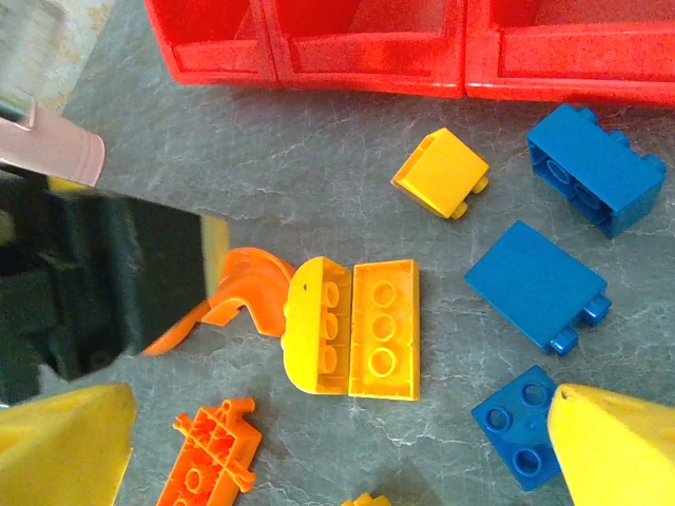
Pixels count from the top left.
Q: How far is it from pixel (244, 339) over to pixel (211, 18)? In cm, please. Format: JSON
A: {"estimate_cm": 25.6}
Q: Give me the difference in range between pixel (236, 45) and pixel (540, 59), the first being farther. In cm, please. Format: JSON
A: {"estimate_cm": 10.1}
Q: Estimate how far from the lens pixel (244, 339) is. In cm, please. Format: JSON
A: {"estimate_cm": 24.8}
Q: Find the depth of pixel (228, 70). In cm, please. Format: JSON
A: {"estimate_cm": 28.8}
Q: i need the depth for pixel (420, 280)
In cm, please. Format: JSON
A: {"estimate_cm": 20.6}
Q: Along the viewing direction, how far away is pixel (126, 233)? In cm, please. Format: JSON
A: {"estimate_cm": 13.8}
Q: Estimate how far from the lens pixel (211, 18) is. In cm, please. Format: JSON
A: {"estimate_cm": 32.7}
